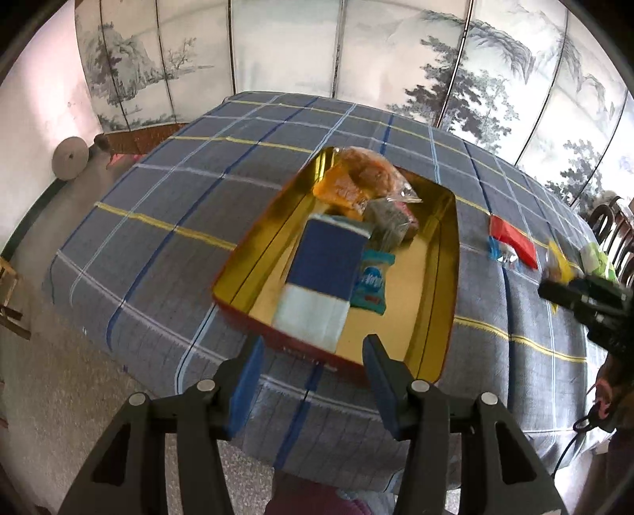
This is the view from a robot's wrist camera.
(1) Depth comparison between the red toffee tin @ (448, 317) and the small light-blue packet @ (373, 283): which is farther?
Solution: the small light-blue packet
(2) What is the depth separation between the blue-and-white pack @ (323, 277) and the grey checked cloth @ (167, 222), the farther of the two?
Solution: around 7.1 cm
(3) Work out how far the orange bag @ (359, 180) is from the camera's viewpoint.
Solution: around 25.2 cm
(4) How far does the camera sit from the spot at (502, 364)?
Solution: around 18.4 cm
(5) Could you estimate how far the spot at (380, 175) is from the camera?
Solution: around 22.7 cm
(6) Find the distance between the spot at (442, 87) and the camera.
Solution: around 67.2 cm
